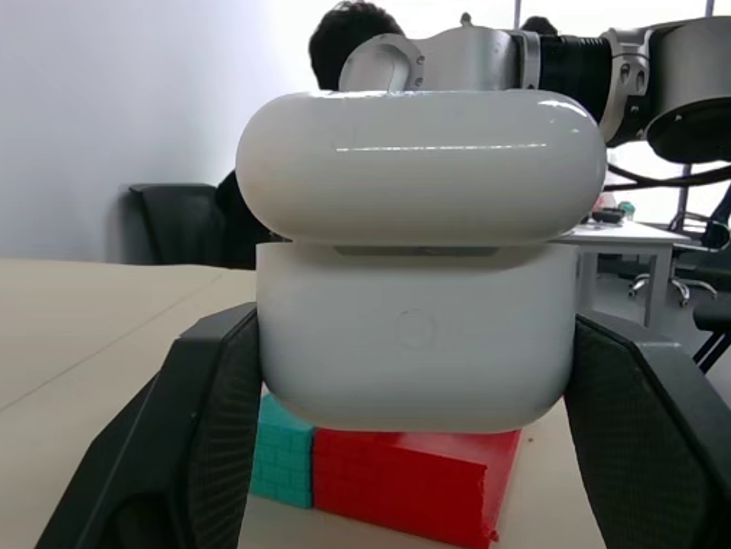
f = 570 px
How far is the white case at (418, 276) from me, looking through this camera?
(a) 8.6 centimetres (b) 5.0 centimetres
(a) 8.6 centimetres
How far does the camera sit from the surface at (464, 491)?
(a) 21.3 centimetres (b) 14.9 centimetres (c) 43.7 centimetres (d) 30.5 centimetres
(a) 21.3 centimetres
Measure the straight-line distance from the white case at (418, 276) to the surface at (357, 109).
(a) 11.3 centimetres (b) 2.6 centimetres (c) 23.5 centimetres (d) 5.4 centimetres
(b) 2.6 centimetres
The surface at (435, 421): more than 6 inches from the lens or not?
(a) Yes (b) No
(b) No
